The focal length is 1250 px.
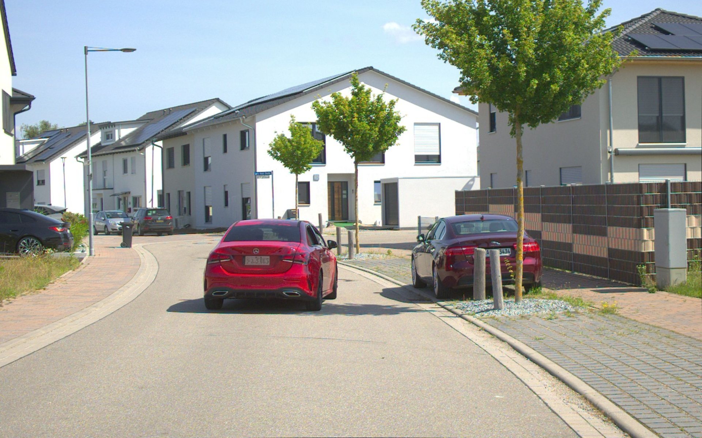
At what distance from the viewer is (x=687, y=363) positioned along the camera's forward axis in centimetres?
1210

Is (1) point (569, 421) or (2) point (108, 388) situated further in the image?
(2) point (108, 388)

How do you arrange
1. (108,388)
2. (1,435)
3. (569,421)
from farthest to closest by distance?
(108,388)
(569,421)
(1,435)

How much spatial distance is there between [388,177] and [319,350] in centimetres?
5315

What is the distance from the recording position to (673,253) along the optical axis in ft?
69.3

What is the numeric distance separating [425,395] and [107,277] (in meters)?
17.8

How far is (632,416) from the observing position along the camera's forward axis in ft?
30.3

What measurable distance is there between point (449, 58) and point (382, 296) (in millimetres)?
5238

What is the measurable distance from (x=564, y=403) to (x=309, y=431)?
257 centimetres

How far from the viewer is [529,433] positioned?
8.79 m

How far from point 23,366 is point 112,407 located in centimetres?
276

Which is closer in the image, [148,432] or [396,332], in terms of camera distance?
[148,432]

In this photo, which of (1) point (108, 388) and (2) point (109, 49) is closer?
(1) point (108, 388)

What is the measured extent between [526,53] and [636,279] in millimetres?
6150

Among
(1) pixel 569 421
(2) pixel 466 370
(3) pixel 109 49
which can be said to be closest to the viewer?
(1) pixel 569 421

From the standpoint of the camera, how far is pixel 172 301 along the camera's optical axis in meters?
21.3

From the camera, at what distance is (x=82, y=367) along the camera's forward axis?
12191 millimetres

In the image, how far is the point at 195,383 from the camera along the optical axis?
11.1 metres

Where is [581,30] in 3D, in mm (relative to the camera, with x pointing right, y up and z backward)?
(3370, 2657, -18141)

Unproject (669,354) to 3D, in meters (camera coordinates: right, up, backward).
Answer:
(3.31, -1.44, -12.92)

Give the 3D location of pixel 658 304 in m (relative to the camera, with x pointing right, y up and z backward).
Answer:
(4.68, -1.34, -18.91)

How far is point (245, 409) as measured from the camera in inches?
381

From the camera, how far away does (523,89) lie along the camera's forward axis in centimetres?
1849
